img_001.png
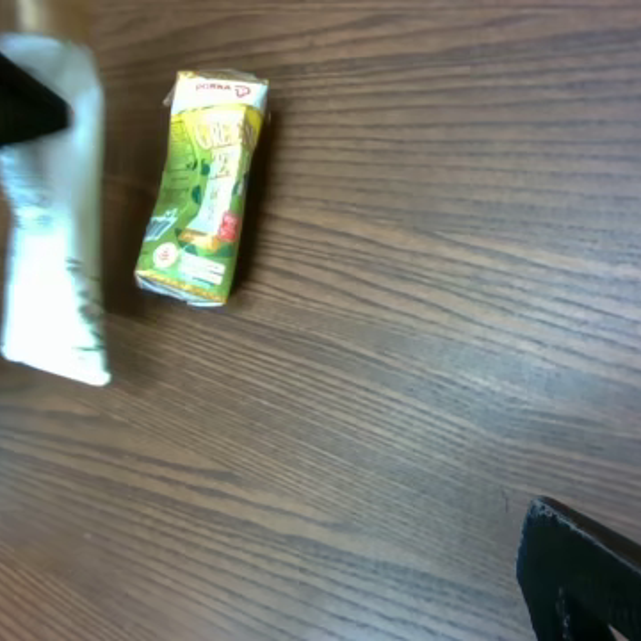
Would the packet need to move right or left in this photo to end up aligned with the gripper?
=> Right.
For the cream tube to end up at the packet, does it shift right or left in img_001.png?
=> Right.
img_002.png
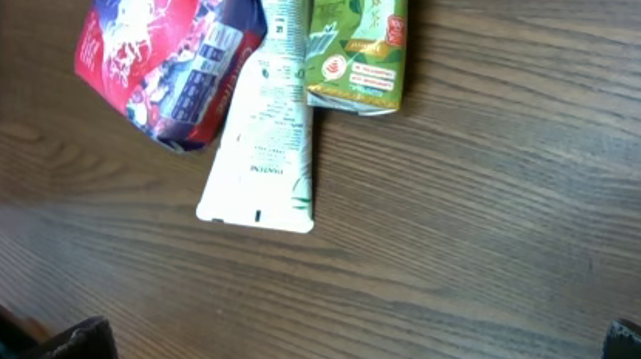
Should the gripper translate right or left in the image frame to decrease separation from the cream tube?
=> Left.
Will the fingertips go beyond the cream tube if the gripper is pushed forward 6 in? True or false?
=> False.
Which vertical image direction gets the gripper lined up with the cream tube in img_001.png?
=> Up.
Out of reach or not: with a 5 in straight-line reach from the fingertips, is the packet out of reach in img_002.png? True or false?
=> True.
